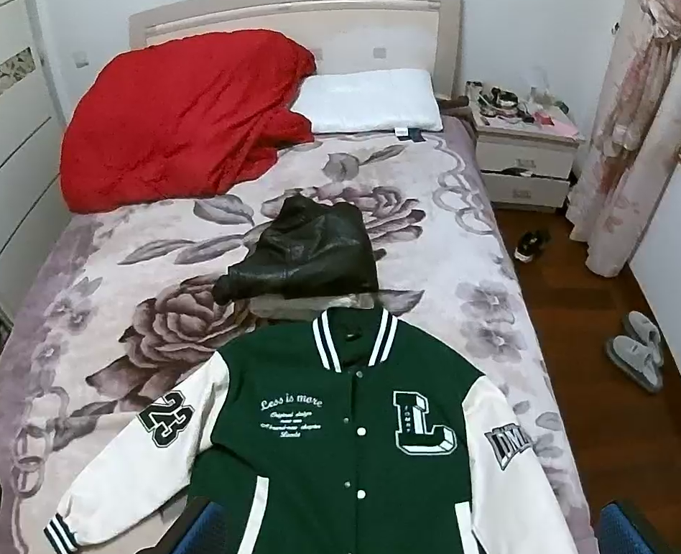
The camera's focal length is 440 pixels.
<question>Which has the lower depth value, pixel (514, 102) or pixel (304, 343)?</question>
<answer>Pixel (304, 343).</answer>
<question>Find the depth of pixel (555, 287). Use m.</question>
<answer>1.67 metres.</answer>
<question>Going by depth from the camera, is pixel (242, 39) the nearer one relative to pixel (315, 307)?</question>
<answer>No.</answer>
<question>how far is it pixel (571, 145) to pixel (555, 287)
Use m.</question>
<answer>0.62 metres.</answer>
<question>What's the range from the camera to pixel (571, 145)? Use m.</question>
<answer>1.62 metres.</answer>
